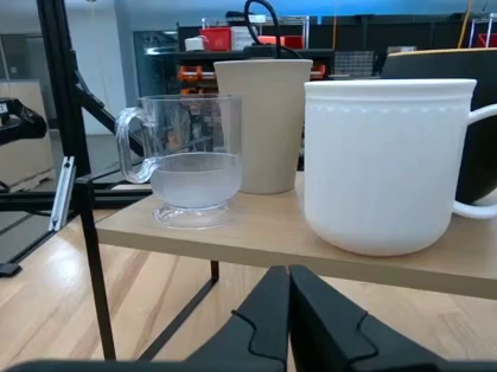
Q1. Would you say the handle at <140, 177> is less than 7 cm from the gripper's fingertips?
A: Yes
B: No
A1. B

Q2. What's the remaining forward stroke to the beige cup at <266, 81>?
A: 20.8 cm
B: 35.1 cm
C: 59.4 cm
D: 12.3 cm
A2. A

Q3. wrist view, fingers at the beige cup at <266, 81>, up or down?
A: up
B: down
A3. A

